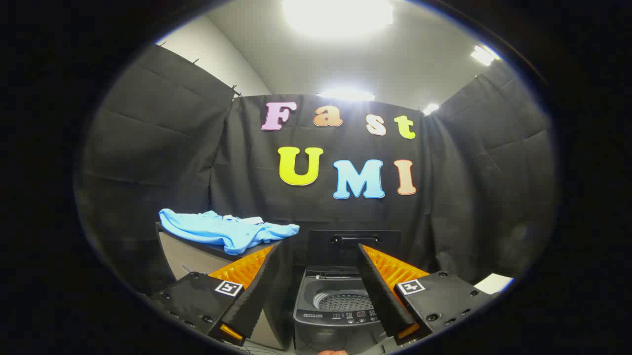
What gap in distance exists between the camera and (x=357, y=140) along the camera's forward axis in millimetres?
1149

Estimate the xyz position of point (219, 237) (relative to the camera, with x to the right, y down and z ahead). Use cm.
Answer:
(-21.5, 13.2, 28.0)

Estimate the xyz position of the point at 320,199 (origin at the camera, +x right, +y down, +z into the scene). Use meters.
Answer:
(0.001, 0.116, 1.076)

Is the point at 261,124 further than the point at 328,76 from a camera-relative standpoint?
No

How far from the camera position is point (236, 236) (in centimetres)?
29.5

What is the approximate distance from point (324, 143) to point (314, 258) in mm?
911

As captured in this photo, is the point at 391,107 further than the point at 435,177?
Yes

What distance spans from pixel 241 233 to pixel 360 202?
0.859 metres

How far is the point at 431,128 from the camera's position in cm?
113.0

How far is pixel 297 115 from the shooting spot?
1.191 meters

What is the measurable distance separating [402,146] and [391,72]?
1779 mm

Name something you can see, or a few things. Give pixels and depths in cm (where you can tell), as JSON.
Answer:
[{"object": "white sheet", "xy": [494, 283]}, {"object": "light blue garment", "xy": [228, 230], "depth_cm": 31.7}, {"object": "low cabinet", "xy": [190, 256]}, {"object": "dark top-loading washing machine", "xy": [338, 307]}]

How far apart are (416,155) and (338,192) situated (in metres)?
0.727

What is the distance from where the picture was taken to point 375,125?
3.874 feet

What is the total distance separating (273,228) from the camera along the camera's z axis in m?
0.410

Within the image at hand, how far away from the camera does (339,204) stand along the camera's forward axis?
3.481 ft

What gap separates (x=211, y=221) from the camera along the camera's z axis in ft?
1.264

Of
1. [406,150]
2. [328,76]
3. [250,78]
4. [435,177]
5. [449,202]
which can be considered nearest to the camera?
[449,202]
